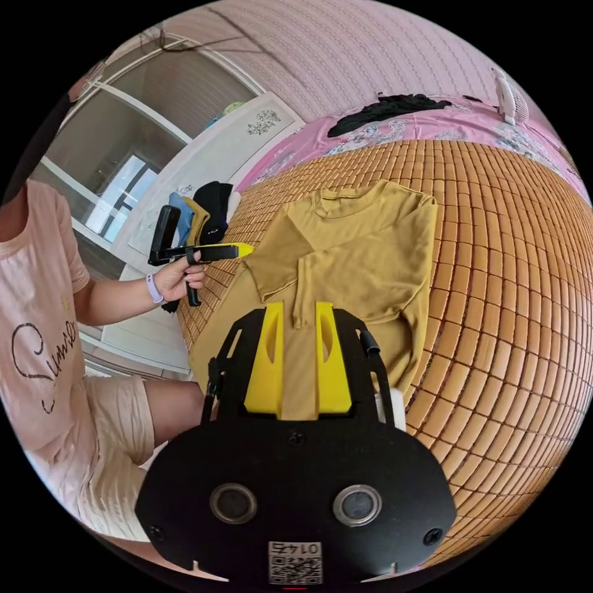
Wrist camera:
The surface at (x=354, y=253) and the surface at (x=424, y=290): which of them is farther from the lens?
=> the surface at (x=354, y=253)
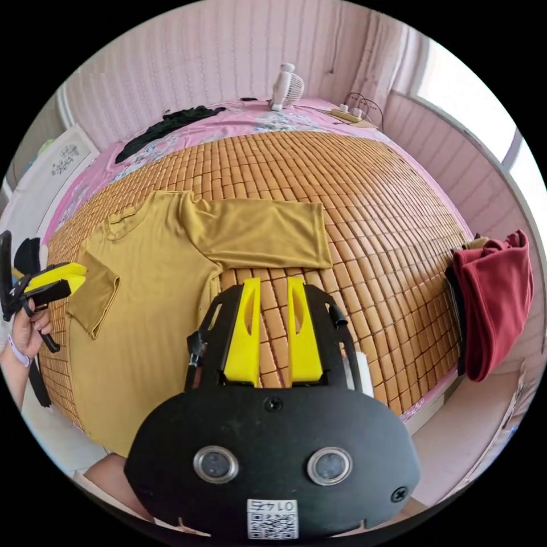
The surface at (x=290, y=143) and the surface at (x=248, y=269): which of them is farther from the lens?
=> the surface at (x=290, y=143)
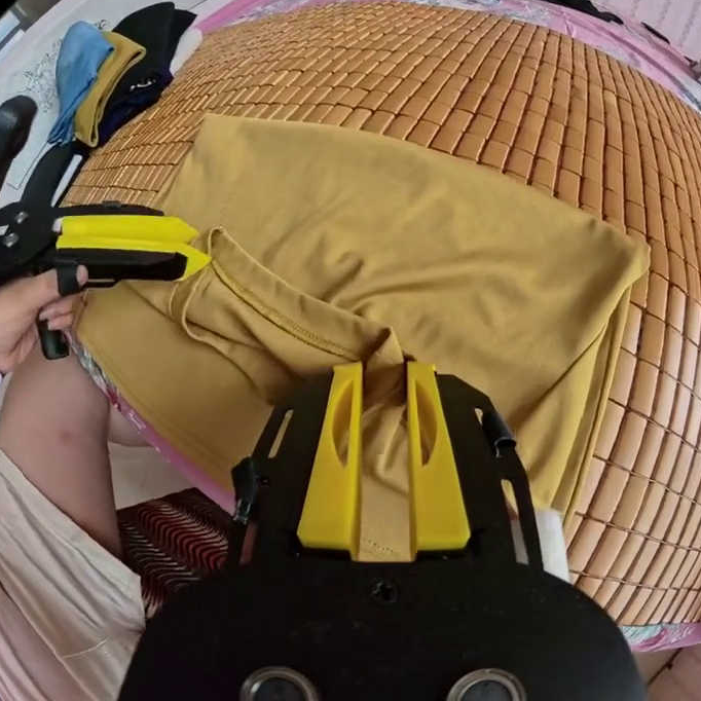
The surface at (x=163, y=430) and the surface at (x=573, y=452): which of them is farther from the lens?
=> the surface at (x=163, y=430)
